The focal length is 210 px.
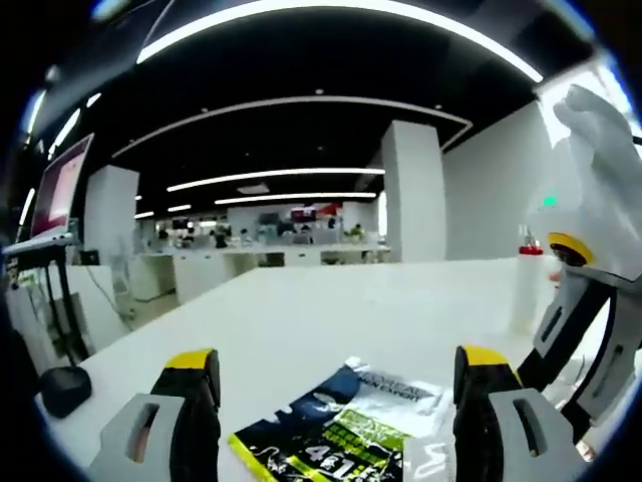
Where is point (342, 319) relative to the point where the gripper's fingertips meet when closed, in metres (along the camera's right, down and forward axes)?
(0.022, 0.065, 0.235)

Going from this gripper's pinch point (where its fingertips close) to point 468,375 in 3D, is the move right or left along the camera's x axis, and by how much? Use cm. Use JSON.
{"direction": "right", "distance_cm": 5.8}

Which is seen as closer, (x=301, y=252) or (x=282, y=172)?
(x=301, y=252)

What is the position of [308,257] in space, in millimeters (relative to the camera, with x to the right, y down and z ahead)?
(-260, 46, 2375)

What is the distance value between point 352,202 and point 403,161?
2.69 m

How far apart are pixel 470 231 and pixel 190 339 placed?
3.72 metres

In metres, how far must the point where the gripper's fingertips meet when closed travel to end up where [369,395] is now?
0.09

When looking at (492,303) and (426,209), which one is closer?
(492,303)

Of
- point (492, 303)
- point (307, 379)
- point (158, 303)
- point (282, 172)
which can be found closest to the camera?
point (307, 379)

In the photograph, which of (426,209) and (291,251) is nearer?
(291,251)

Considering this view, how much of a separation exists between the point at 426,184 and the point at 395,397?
298.7 centimetres

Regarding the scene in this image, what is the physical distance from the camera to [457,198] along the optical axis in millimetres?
3247

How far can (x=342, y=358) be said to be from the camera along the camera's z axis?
0.23m

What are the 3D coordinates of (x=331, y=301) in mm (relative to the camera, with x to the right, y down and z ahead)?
(0, 106, 461)

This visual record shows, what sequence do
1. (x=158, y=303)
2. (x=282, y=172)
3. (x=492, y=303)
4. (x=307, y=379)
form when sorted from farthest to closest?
(x=282, y=172)
(x=158, y=303)
(x=492, y=303)
(x=307, y=379)

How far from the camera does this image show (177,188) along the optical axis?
12.995 ft

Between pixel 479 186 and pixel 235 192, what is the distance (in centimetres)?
511.9

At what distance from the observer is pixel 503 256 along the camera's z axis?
221.9 cm

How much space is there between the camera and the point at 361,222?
5.30 metres

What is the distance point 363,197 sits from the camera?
5254mm

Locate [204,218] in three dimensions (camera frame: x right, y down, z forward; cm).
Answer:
(-316.0, -86.9, 454.7)

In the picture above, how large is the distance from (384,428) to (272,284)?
1.860ft

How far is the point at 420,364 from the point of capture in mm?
205

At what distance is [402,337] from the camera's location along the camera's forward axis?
276 millimetres

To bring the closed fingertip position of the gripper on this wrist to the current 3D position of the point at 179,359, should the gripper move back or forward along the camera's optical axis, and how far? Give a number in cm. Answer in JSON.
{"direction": "back", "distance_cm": 5.0}

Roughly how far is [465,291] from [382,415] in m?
0.46

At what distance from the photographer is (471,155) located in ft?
8.70
